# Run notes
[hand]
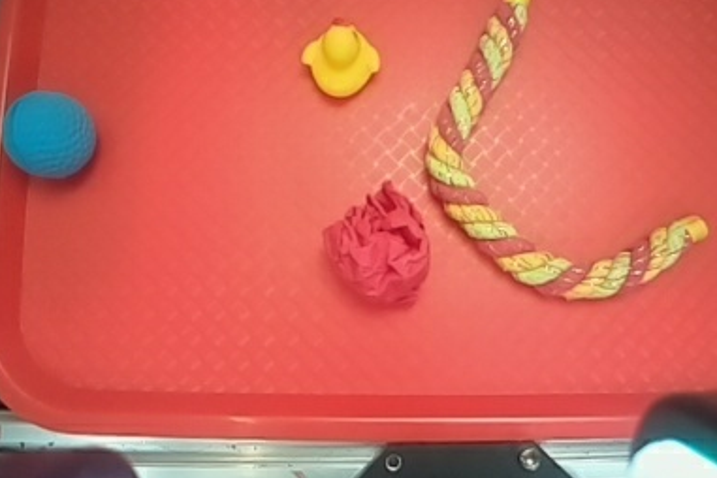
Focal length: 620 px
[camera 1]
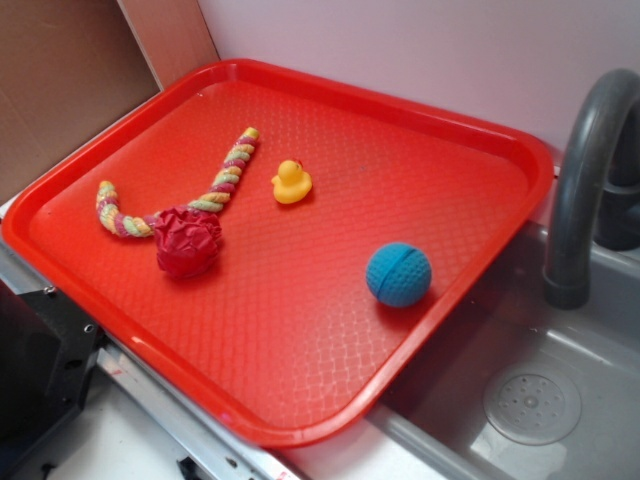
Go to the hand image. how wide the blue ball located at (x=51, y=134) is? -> around 3.9 cm
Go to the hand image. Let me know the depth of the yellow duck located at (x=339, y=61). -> around 28.4 cm
